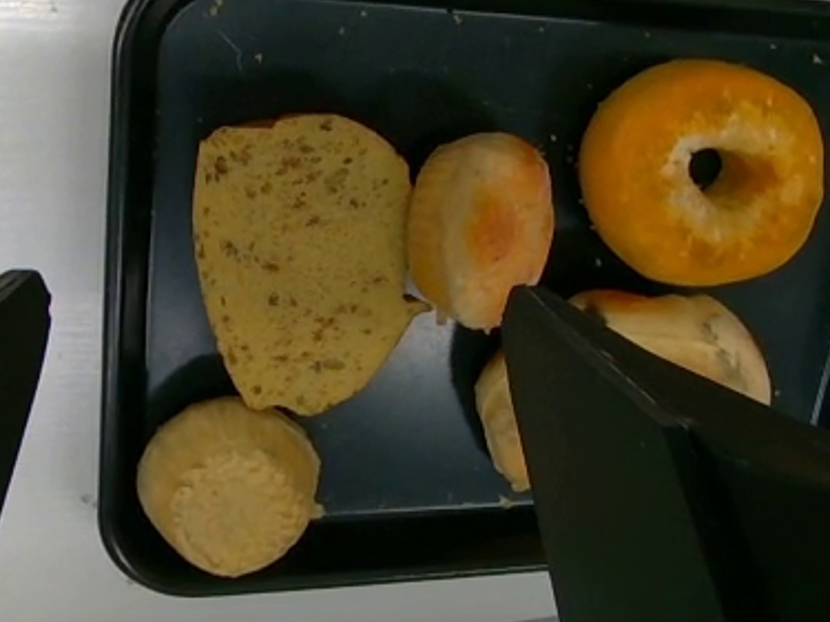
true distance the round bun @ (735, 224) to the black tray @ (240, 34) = 0.197 m
